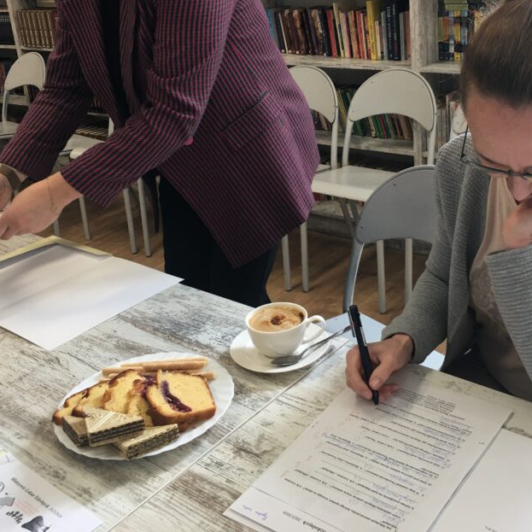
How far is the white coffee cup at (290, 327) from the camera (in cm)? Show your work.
Edges: (245, 325), (325, 325)
Physical span ≈ 10.9 cm
Span in the image = 325 - 245 = 80 px
Focal length ≈ 670 px
Distance = focal length · physical span / span in the image = 670 · 10.9 / 80 = 91.3 cm
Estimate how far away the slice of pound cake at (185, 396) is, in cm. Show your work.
Edges: (145, 400), (214, 400)
Physical span ≈ 8.5 cm
Span in the image = 214 - 145 = 69 px
Distance = focal length · physical span / span in the image = 670 · 8.5 / 69 = 82.5 cm
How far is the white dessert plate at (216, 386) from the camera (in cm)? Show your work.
Edges: (56, 436), (232, 377)
Physical span ≈ 23.3 cm
Span in the image = √((232 - 56)² + (436 - 377)²) = 186 px
Distance = focal length · physical span / span in the image = 670 · 23.3 / 186 = 83.9 cm
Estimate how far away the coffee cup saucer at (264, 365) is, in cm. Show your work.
Edges: (231, 342), (315, 362)
Physical span ≈ 12.1 cm
Span in the image = √((315 - 231)² + (362 - 342)²) = 86 px
Distance = focal length · physical span / span in the image = 670 · 12.1 / 86 = 94.3 cm
